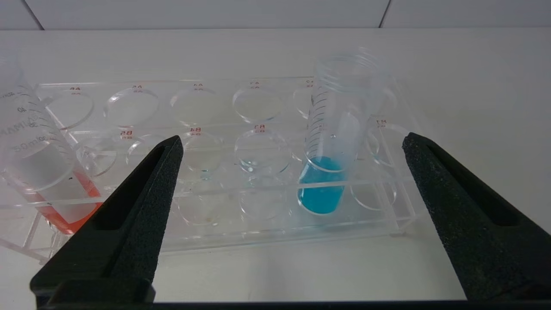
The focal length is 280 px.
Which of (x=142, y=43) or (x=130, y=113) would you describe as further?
(x=142, y=43)

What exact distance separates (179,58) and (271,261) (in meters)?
0.232

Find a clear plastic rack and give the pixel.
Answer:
(215,241)

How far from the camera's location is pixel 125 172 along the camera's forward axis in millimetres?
218

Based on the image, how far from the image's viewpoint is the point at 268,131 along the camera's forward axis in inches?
9.88

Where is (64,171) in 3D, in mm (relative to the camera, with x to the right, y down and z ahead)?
(-103, 9, 136)

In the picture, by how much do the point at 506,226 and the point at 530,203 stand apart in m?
0.221

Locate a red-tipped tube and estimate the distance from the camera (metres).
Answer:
(65, 211), 0.145 metres

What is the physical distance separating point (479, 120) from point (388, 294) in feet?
0.679

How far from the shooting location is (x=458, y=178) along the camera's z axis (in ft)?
0.294

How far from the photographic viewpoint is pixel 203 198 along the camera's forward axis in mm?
209

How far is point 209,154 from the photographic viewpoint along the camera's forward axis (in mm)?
231

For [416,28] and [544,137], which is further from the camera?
[416,28]

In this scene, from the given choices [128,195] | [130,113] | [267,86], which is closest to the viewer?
[128,195]

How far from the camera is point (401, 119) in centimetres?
27.3

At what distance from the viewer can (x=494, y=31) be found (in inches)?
14.78

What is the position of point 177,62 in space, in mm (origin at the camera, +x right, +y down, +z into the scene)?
(-102, -97, 297)

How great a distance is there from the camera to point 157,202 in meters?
0.090

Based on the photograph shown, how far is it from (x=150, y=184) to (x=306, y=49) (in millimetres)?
282
